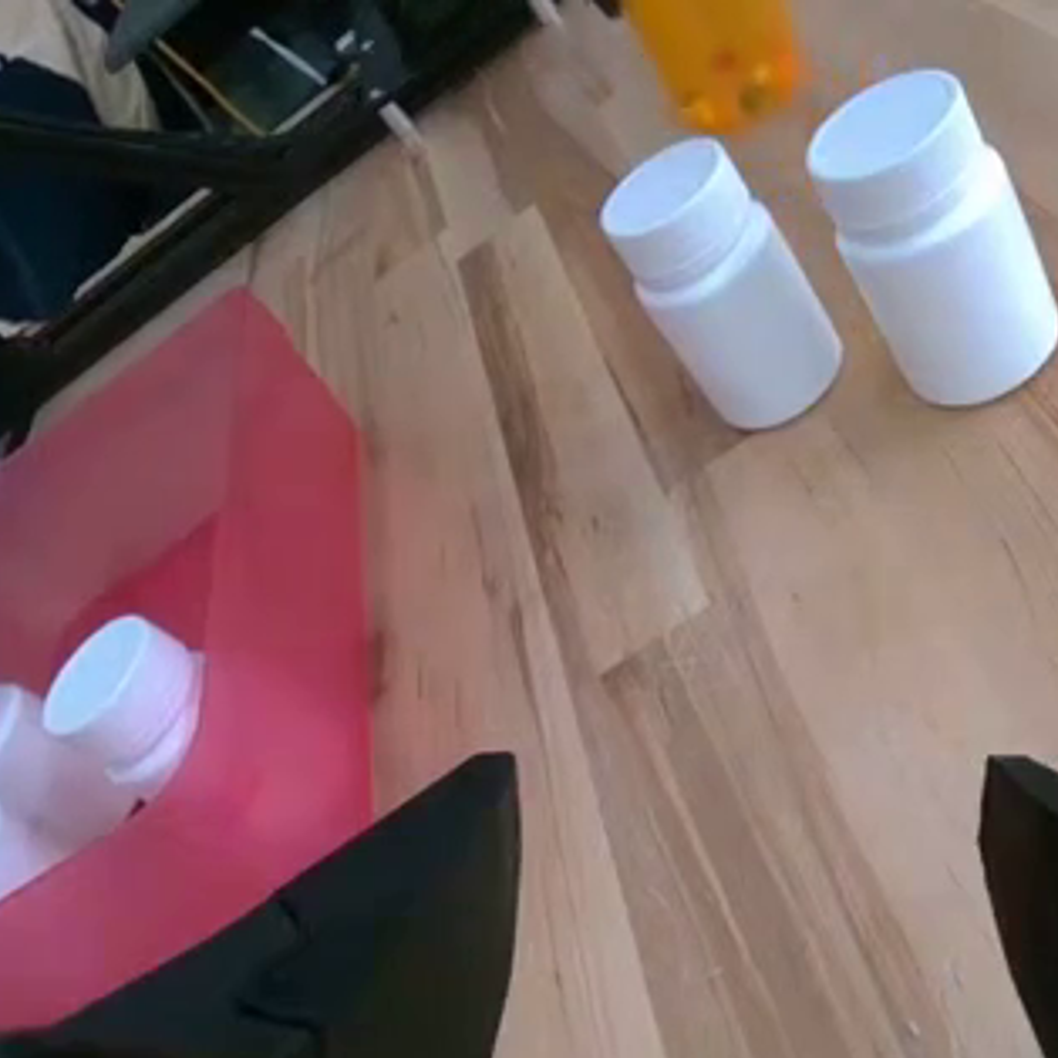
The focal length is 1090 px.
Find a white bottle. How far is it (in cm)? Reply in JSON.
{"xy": [908, 170], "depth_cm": 22.4}
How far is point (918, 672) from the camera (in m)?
0.234
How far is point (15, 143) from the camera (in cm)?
61.3
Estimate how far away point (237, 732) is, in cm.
25.9
